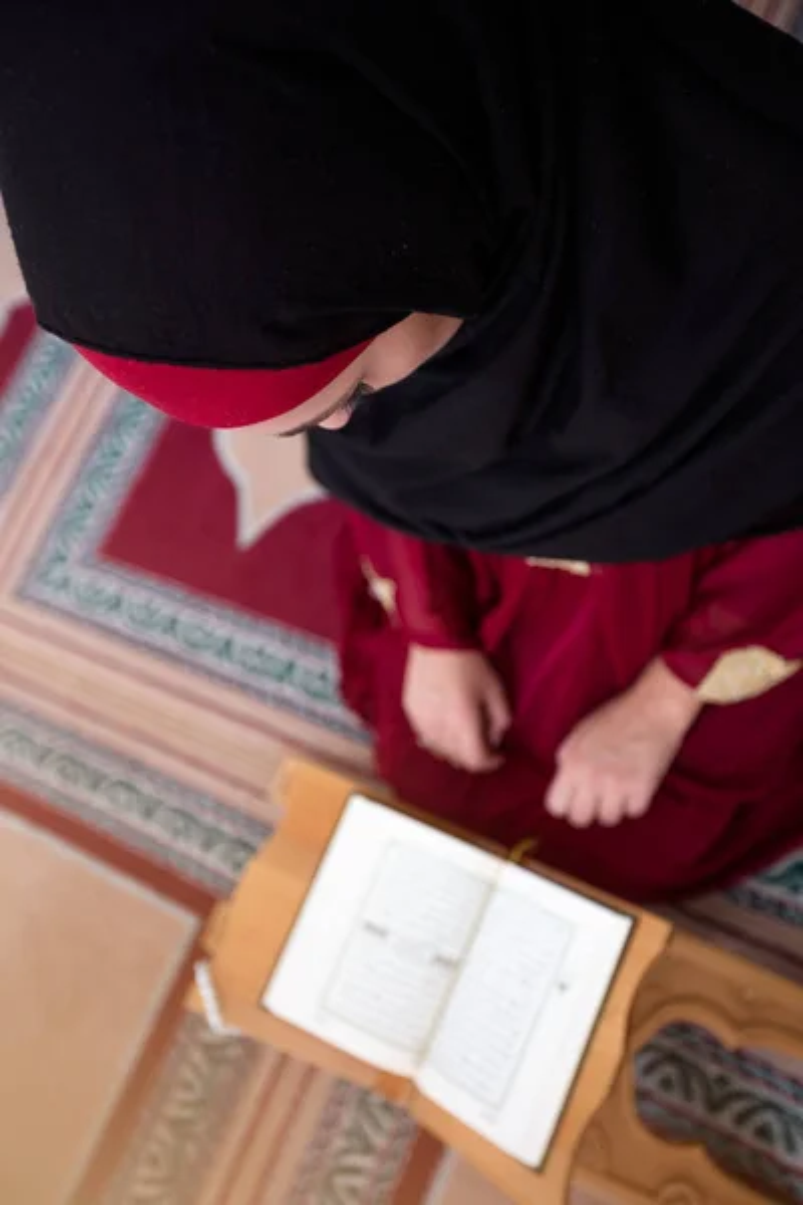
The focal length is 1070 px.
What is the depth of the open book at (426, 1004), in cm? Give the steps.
Edges: (297, 913), (587, 1044)
Actual size: about 24.6 cm
Apparent size = sqrt((587 - 297)^2 + (1044 - 913)^2) = 318 px
Depth = focal length * actual size / apparent size = 1070 * 24.6 / 318 = 82.8 cm
